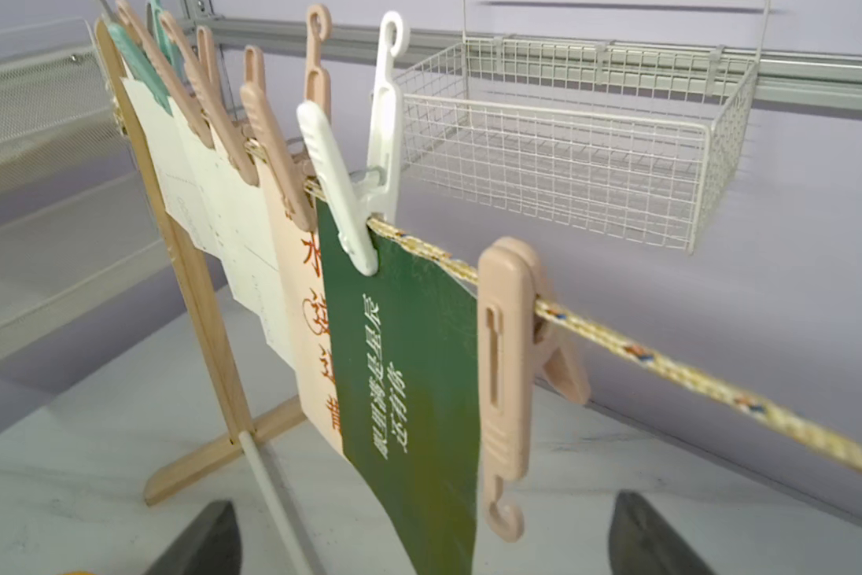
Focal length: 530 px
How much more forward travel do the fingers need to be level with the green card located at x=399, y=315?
Around 0.072 m to go.
